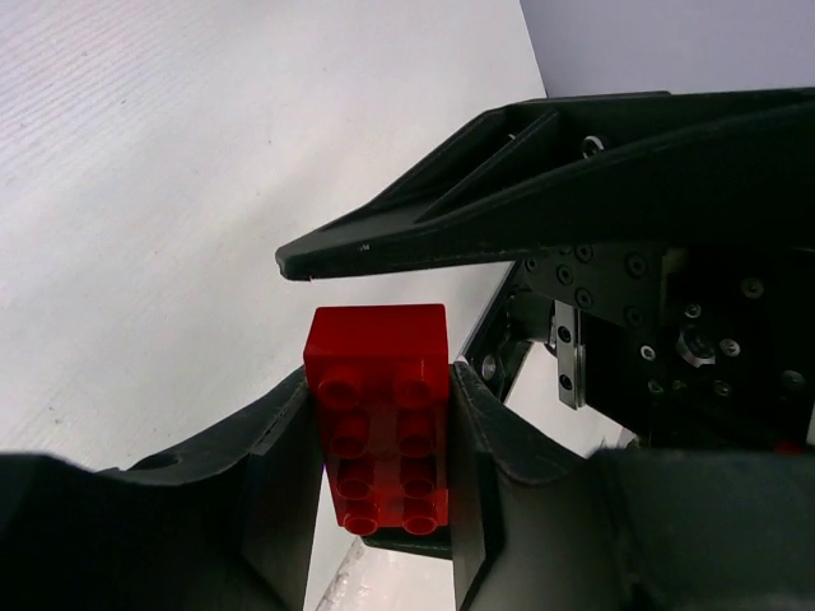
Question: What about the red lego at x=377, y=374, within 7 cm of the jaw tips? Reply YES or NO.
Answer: YES.

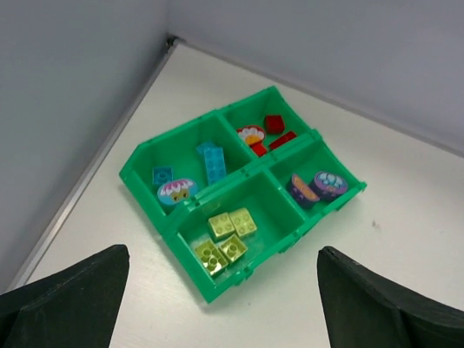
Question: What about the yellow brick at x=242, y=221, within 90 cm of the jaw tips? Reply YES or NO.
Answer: YES.

